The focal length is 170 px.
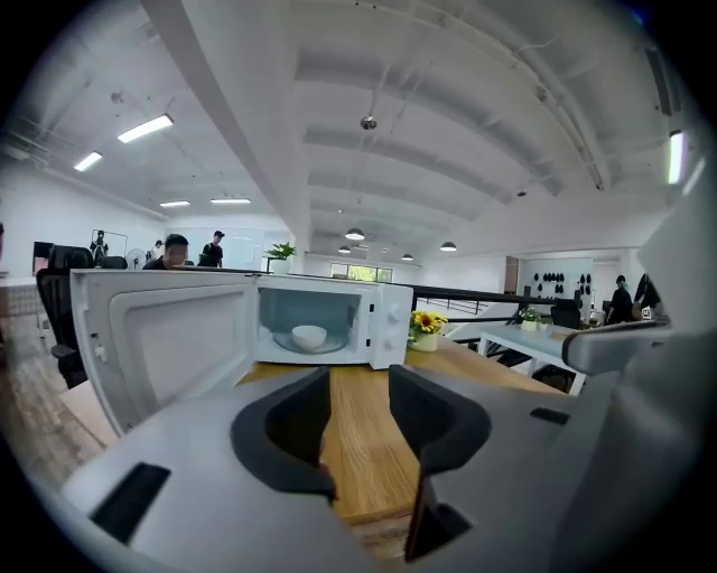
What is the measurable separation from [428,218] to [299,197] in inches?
166.37

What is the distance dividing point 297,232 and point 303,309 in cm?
439.9

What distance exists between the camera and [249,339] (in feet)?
1.238

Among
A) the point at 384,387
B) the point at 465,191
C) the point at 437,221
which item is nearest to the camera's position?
the point at 384,387

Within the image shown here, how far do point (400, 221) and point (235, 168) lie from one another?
5.102 m

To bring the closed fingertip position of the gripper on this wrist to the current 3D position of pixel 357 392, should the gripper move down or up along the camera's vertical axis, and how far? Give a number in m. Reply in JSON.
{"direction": "down", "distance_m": 0.199}

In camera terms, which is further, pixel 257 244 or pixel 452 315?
pixel 452 315

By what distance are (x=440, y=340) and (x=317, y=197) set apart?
5.226 meters

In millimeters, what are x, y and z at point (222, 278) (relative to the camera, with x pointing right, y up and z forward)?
(-251, 17, 262)

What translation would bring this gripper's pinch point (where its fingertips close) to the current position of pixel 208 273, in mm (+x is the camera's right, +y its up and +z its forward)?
(-255, 76, 115)

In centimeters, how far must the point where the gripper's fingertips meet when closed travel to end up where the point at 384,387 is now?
35.3

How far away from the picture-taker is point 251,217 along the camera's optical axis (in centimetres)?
442.3

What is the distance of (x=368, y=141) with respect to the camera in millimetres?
2707

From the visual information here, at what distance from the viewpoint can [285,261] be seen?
0.503 meters

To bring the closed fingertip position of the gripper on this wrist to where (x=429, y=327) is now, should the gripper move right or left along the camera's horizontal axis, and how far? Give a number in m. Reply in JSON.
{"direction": "right", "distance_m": 0.261}

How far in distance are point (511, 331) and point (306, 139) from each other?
13.849 feet

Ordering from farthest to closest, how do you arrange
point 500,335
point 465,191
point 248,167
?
point 465,191 → point 248,167 → point 500,335

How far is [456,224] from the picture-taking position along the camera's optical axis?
549.0cm

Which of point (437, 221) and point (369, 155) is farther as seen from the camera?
point (437, 221)

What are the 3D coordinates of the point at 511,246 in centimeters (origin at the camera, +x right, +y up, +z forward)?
(436.4, 117.0, 384.0)

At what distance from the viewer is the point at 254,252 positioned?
460.7cm

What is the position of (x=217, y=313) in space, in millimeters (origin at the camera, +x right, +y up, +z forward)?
(-265, -50, 263)

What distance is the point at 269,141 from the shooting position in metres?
1.486

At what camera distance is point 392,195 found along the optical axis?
4.389 m

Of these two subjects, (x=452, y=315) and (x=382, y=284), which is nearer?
(x=382, y=284)

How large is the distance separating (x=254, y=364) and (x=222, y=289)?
261 millimetres

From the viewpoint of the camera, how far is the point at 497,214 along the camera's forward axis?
13.496 feet
